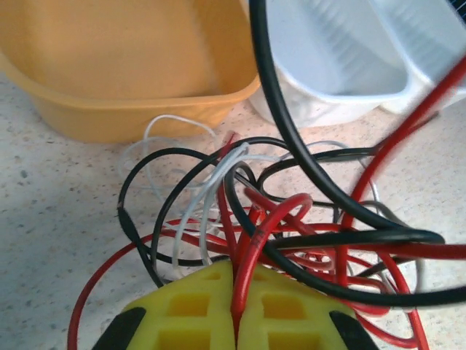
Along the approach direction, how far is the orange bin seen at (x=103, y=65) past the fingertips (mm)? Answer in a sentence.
The fingertips would draw level with the orange bin seen at (x=103, y=65) after a forward move of 171 mm.
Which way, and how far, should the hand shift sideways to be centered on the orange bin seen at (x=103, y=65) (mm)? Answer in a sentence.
The off-center distance of the orange bin seen at (x=103, y=65) from the gripper centerline is 109 mm left.
